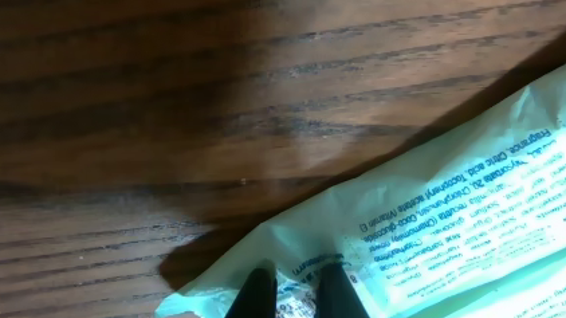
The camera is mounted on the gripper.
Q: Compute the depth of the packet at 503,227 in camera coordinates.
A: 8.6 cm
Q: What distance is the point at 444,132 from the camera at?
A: 9.6 cm
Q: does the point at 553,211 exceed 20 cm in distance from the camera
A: no
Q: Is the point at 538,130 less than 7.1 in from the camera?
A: yes
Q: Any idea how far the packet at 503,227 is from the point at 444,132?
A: 2.3 cm
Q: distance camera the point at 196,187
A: 9.2 cm
